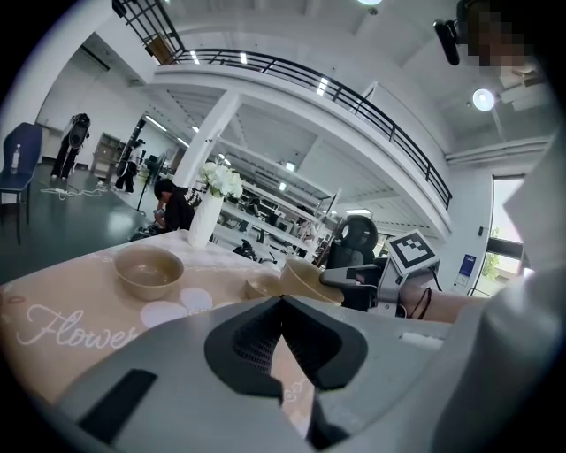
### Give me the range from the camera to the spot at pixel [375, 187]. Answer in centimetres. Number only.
264.1

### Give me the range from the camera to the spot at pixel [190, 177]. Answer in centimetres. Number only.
159.7

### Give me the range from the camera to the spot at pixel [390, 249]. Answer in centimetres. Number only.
16.2

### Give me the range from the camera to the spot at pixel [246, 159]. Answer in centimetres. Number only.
217.0

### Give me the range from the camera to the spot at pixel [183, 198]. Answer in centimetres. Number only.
104.2

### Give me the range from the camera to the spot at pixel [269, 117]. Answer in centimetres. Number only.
217.8

